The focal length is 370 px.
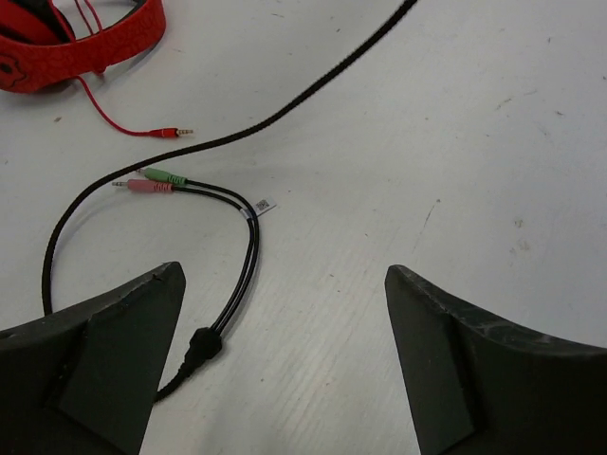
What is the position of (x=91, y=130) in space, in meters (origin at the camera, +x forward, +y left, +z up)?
(0.317, 0.176, 0.086)

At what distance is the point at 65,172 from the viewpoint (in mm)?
295

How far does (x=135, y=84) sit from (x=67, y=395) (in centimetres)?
32.8

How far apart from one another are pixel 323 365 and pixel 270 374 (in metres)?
0.029

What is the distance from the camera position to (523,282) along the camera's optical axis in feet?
0.675

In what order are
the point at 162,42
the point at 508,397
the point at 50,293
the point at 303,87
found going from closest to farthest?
the point at 508,397, the point at 50,293, the point at 303,87, the point at 162,42

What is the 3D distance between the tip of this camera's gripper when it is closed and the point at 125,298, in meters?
0.062

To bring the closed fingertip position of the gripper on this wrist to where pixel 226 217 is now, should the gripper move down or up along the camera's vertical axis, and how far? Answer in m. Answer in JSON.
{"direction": "up", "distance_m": 0.026}

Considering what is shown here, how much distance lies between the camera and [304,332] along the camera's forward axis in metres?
0.208

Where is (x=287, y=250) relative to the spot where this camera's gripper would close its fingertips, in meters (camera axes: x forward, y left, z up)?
(0.085, 0.000, 0.004)

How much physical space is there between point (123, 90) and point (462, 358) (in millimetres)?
359

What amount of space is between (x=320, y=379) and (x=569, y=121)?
242 millimetres

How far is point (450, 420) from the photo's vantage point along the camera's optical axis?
8.8 centimetres

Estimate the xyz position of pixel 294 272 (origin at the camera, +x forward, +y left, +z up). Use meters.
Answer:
(0.227, 0.001, -0.025)

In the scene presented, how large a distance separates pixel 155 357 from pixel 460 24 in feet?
1.163

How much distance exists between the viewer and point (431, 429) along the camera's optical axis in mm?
100

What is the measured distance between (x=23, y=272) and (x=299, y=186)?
0.652 feet

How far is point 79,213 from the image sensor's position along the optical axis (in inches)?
10.72

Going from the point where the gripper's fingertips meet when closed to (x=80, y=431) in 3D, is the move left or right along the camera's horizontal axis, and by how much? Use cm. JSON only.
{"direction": "left", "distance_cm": 4.3}

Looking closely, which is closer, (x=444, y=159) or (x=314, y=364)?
(x=314, y=364)

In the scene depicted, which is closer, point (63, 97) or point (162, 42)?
point (63, 97)

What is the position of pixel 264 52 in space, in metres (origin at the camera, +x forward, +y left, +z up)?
(0.339, 0.029, 0.163)

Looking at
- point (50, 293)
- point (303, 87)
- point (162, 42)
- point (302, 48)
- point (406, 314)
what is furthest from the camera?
point (162, 42)

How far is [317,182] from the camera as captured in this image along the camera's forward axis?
0.258 m

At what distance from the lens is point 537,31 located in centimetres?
30.5

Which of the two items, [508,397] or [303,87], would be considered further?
[303,87]

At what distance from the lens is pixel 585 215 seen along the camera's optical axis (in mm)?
220
